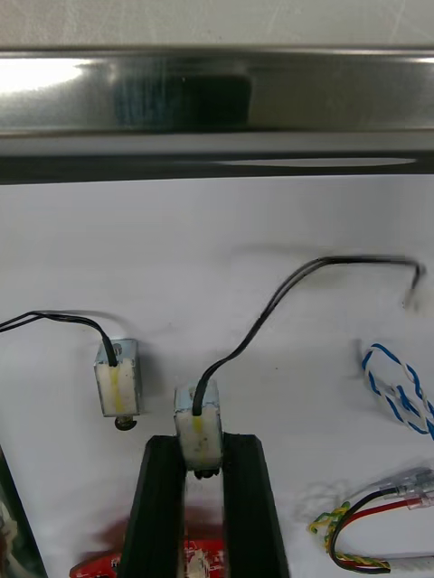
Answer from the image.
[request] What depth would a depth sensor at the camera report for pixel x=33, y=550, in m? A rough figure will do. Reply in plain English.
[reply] I'd estimate 0.14 m.
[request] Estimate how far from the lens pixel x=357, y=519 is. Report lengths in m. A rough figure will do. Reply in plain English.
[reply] Maybe 0.15 m.
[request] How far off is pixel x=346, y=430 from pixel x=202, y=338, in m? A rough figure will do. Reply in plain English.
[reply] Around 0.07 m, point to point.
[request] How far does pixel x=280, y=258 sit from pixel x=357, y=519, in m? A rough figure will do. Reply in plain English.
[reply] 0.13 m
